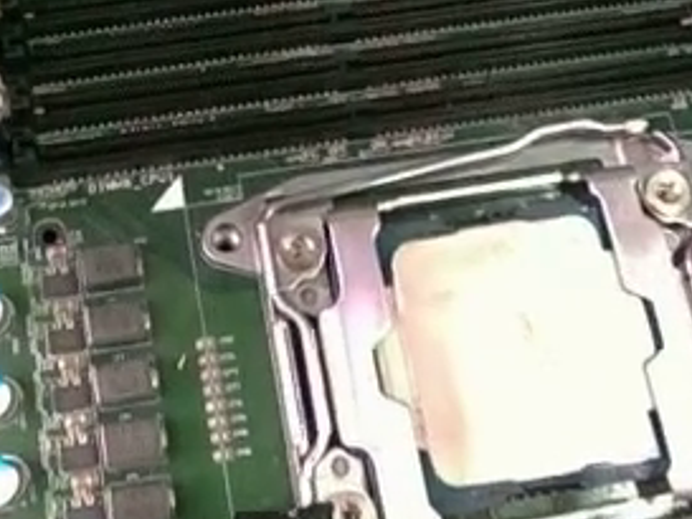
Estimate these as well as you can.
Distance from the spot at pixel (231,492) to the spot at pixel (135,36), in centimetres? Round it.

About 9 cm, straight-line.

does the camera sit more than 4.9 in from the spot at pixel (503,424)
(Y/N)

Y

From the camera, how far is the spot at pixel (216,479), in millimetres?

Around 177 mm.

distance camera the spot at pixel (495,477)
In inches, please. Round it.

7 in from the camera.

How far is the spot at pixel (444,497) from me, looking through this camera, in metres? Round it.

0.18 m, roughly.

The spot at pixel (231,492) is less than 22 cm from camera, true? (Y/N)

Y

